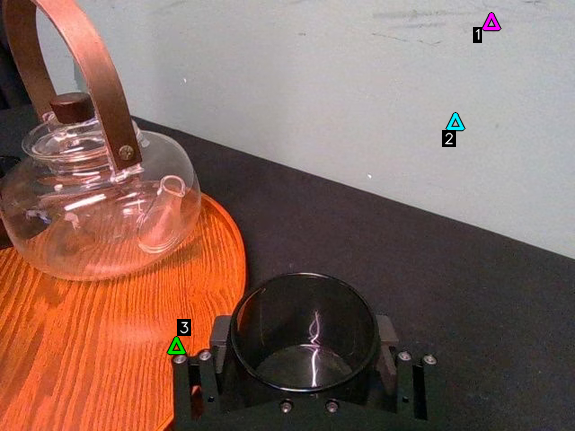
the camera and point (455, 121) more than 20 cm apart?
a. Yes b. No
a.
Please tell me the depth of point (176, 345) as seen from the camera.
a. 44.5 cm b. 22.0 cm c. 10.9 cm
b.
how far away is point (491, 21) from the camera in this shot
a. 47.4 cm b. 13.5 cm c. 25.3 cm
c.
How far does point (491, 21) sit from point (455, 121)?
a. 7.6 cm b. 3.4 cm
a.
